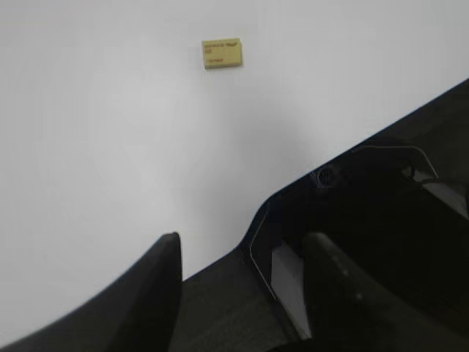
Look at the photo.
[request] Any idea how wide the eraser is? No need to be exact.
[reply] Approx. 2 cm.
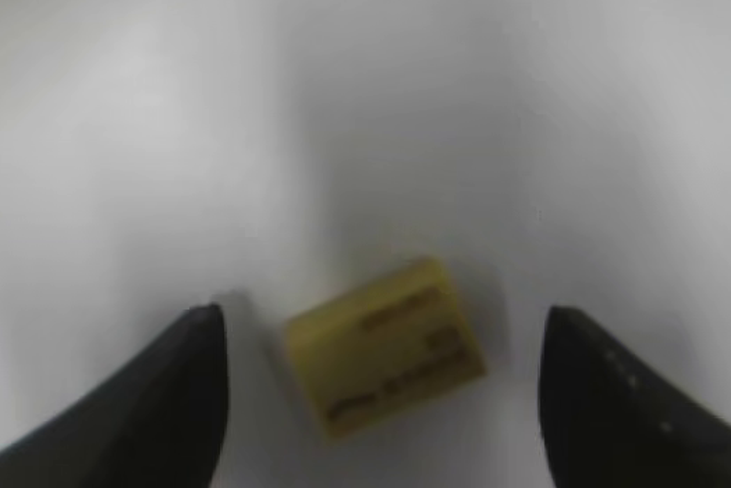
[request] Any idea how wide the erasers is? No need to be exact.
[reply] Approx. 3 cm.
